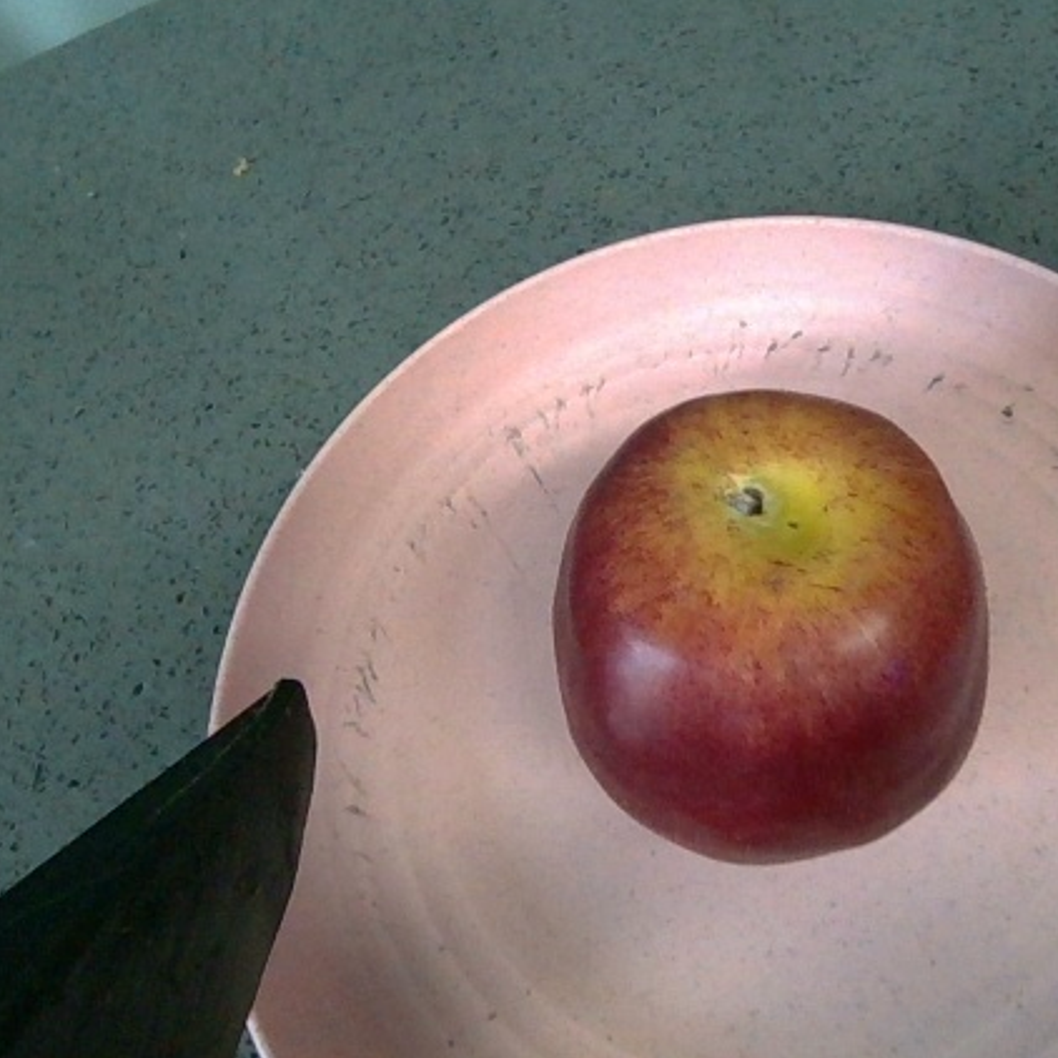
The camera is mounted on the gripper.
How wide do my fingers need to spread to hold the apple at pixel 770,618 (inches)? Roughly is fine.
about 3 in
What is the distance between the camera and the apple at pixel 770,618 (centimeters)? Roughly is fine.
about 14 cm
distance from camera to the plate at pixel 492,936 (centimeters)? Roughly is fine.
about 20 cm
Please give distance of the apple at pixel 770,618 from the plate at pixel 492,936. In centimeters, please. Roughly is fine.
about 10 cm
